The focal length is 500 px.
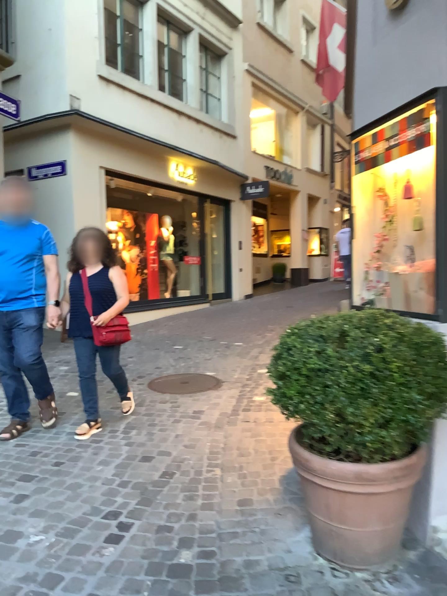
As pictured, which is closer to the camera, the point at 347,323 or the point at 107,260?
the point at 347,323

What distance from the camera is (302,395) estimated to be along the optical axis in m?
1.83

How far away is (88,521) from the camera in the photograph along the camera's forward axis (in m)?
2.36

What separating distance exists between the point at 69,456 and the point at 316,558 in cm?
172

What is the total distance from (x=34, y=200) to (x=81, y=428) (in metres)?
1.65

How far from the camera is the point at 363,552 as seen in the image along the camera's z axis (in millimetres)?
1959

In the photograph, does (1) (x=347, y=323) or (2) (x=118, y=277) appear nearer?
(1) (x=347, y=323)

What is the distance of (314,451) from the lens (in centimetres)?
190

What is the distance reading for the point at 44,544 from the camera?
2162 millimetres

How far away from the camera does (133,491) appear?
2658 millimetres

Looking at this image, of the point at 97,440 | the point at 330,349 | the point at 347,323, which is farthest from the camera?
the point at 97,440

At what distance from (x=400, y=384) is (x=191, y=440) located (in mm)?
1967

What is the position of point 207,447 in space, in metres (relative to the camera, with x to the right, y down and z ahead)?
(-0.10, 1.01, 3.23)

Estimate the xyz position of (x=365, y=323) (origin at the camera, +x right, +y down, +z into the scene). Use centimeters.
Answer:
(59, 13, 204)

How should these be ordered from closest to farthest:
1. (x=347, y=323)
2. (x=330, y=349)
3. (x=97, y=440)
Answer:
1. (x=330, y=349)
2. (x=347, y=323)
3. (x=97, y=440)

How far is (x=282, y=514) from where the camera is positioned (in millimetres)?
2363

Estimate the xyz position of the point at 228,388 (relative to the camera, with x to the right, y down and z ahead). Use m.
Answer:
(0.05, 0.90, 4.60)

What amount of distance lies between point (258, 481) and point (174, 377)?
237 centimetres

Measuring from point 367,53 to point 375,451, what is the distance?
2.03 metres

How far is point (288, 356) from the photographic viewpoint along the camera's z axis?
6.43 ft

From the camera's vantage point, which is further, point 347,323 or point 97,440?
point 97,440

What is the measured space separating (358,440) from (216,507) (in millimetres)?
1008

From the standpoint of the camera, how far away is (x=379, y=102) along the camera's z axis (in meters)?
2.47
